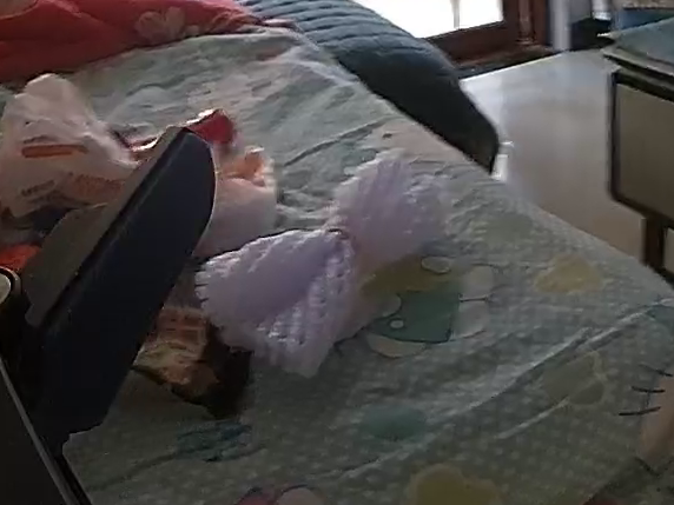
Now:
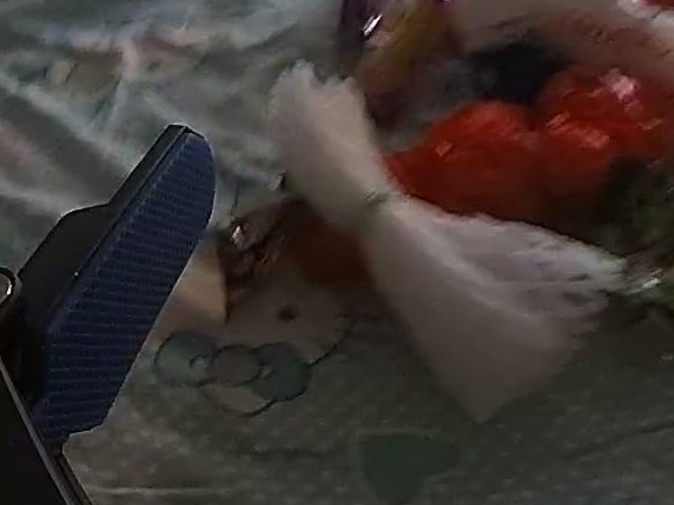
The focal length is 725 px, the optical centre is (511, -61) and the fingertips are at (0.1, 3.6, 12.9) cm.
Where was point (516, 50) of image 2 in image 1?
[48, 210]
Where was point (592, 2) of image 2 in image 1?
[91, 162]
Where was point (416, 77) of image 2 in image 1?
out of view
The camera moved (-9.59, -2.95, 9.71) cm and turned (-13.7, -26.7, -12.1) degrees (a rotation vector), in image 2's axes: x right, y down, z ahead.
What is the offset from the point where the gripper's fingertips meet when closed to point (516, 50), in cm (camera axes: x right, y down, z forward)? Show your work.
In image 1: (48, 210)
Lens distortion: too large to triangulate
Depth by eye ≈ 30.9 cm
Right of the camera = (x - centre x) * depth / focal length = (516 - 511) * 30.9 / 725 = 0.2 cm
Down from the camera = (y - centre y) * depth / focal length = (50 - (-61)) * 30.9 / 725 = 4.7 cm
Offset = (right, down, depth) - fingertips = (0.2, 4.7, 30.9) - (0.1, 3.6, 12.9) = (0.1, 1.1, 18.0) cm
Would closing now pinch that exact spot? no
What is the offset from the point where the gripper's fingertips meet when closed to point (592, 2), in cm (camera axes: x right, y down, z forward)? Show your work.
In image 1: (91, 162)
Lens distortion: too large to triangulate
Depth by eye ≈ 30.8 cm
Right of the camera = (x - centre x) * depth / focal length = (592 - 511) * 30.8 / 725 = 3.4 cm
Down from the camera = (y - centre y) * depth / focal length = (2 - (-61)) * 30.8 / 725 = 2.7 cm
Offset = (right, down, depth) - fingertips = (3.4, 2.7, 30.8) - (0.1, 3.6, 12.9) = (3.3, -0.9, 17.9) cm
Would closing now pinch that exact spot? no
